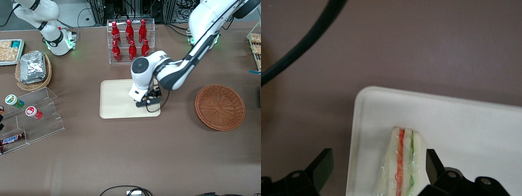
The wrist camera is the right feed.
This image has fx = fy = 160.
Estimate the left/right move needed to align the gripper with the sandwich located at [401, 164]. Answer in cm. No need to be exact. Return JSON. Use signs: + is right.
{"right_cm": 3}

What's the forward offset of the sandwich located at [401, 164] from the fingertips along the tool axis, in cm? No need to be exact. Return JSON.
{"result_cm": 7}

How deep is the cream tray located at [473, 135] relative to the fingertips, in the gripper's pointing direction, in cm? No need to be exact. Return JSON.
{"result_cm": 10}

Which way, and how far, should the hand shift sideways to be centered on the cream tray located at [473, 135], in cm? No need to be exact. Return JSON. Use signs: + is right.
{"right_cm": 15}

